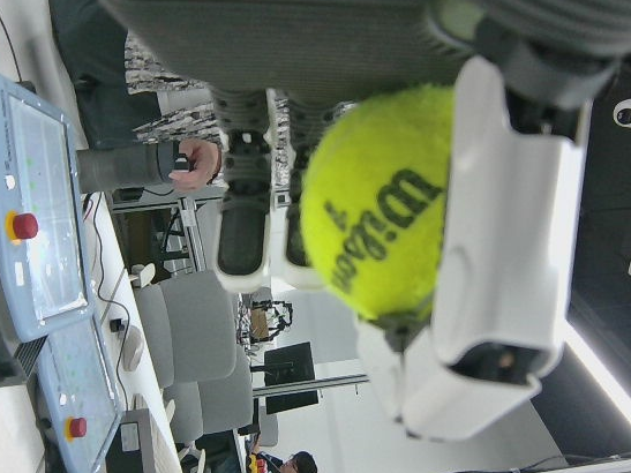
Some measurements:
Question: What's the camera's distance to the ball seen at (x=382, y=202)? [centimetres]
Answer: The ball seen at (x=382, y=202) sits about 10.2cm away.

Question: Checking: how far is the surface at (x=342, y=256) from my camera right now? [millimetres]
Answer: It's roughly 110mm from the lens.

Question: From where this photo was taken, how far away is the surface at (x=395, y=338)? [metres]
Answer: Depth: 0.101m.

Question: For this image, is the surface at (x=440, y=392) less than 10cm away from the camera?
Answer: Yes.

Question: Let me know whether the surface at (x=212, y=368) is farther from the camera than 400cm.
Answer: No.

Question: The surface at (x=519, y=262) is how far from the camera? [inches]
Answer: It's roughly 2.8in from the lens.

